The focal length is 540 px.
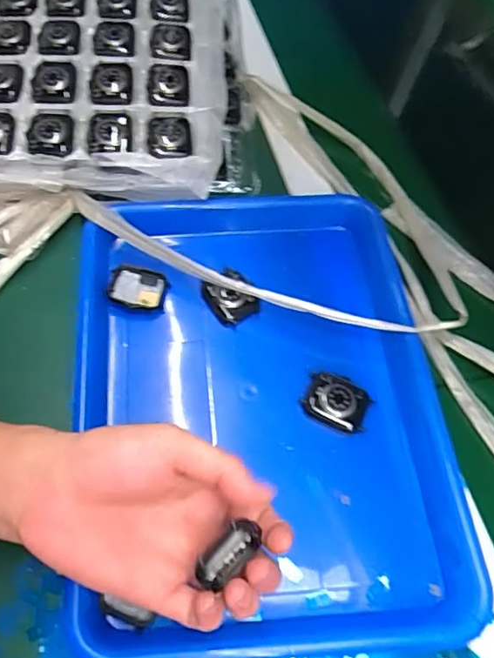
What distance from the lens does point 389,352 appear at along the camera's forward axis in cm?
44.2

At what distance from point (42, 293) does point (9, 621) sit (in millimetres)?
239

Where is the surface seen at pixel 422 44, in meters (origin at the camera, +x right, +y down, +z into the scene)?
(0.304, -0.499, 0.969)

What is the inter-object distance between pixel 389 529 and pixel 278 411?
105 mm

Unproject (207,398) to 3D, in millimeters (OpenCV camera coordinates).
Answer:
(-30, 51, 408)

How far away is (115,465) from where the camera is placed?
265 millimetres

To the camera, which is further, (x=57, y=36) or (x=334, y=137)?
(x=334, y=137)

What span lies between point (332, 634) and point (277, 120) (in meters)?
0.45

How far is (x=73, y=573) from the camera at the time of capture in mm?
263

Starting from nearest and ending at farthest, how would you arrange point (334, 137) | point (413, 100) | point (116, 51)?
1. point (116, 51)
2. point (334, 137)
3. point (413, 100)

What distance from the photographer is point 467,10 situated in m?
0.83

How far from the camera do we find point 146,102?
45.4cm

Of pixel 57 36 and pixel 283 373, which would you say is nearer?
pixel 283 373

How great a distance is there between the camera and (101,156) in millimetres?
426

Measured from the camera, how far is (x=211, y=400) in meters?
0.41

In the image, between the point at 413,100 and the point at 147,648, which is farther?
the point at 413,100

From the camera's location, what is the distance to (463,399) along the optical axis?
427mm

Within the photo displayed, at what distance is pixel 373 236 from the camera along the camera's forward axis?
47.9 cm

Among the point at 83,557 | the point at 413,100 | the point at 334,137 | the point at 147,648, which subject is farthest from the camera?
the point at 413,100

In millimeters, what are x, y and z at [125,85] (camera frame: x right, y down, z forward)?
(-106, -212, 458)

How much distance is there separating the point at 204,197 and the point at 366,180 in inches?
7.28

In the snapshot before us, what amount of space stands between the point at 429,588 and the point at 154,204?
34.1 centimetres

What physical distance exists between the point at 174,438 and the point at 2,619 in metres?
0.18
